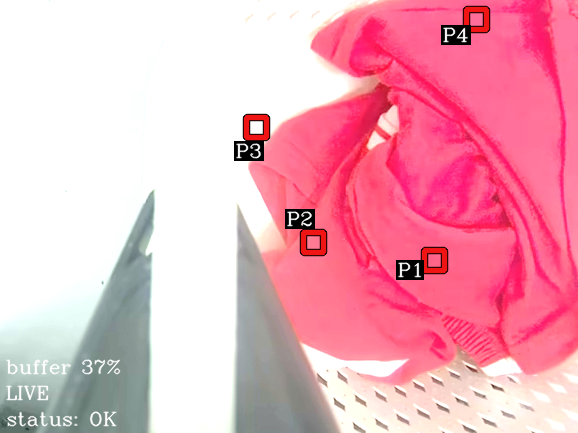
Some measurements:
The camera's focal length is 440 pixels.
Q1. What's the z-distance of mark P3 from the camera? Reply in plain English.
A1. The depth is 25.2 cm.

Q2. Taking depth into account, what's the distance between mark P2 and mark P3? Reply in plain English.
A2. Best guess: 7.3 cm.

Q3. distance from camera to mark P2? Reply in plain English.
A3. Around 24.1 cm.

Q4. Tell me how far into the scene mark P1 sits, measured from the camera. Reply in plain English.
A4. It's roughly 23.6 cm from the lens.

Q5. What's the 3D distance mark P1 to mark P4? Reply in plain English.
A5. Somewhere around 12.7 cm.

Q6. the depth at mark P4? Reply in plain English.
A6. Around 23.7 cm.

